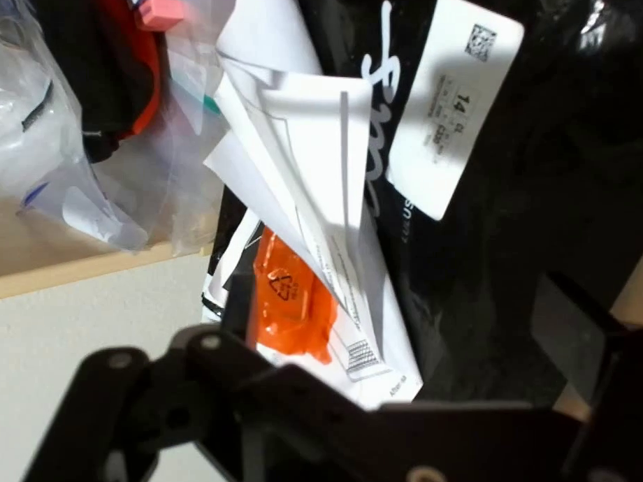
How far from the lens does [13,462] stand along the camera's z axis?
71.3 centimetres

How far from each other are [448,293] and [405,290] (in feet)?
0.106

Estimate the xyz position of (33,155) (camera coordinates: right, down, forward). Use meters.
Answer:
(-0.301, -0.090, 0.527)

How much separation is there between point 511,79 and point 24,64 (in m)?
0.481

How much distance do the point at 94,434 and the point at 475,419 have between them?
0.067 m

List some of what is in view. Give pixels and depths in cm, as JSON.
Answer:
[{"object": "papers", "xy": [317, 143], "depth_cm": 23.3}, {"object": "orange packet", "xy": [293, 297], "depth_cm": 37.9}]

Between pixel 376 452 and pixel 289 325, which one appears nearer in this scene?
pixel 376 452

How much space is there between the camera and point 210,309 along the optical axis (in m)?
0.451

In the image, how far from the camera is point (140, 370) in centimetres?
10.2

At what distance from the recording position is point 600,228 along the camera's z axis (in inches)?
8.62

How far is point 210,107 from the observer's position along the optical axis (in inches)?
16.57

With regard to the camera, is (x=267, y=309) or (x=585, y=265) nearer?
(x=585, y=265)

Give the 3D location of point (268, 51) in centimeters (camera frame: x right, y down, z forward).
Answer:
(-3.1, -10.9, 29.5)

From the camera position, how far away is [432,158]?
26.0cm

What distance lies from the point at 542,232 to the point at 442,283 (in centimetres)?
6.6

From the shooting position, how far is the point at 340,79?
0.220 meters

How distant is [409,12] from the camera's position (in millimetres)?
248

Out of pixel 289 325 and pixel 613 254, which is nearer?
pixel 613 254
